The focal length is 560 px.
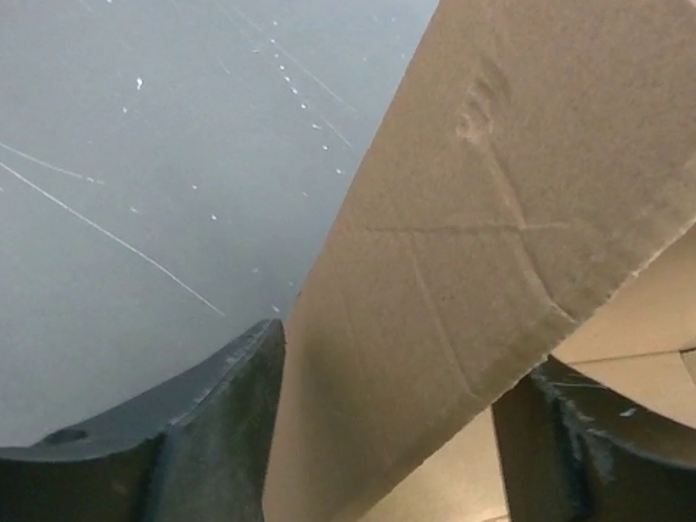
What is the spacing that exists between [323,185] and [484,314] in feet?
0.647

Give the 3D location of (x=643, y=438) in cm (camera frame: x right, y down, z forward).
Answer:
(3.8, 2.3, 7.0)

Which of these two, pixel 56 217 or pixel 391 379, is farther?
pixel 56 217

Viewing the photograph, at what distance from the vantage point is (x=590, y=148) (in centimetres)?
7.2

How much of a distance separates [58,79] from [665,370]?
0.338 m

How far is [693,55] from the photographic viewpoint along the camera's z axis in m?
0.060

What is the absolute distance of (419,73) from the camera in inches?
4.36

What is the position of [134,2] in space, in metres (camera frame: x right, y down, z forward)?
(-0.108, -0.131, 0.287)

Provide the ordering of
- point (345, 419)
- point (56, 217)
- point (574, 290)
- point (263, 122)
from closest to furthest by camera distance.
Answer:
point (574, 290)
point (345, 419)
point (56, 217)
point (263, 122)

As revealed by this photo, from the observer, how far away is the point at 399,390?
0.108 m

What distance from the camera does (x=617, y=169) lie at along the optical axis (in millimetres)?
68

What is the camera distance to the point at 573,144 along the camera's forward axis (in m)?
0.075

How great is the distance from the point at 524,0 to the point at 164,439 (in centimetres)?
8.3

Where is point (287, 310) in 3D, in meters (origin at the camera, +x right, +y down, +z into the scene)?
(-0.025, 0.020, 0.233)

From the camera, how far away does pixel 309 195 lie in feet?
0.881

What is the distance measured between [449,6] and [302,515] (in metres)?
0.131

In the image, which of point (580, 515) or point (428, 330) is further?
point (428, 330)

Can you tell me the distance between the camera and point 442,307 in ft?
0.316

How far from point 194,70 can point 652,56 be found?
251 millimetres

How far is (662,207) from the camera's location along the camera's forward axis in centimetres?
6.3

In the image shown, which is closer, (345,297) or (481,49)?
(481,49)

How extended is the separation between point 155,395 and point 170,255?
13.6 cm

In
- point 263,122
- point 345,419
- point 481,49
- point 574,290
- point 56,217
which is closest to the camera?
point 574,290
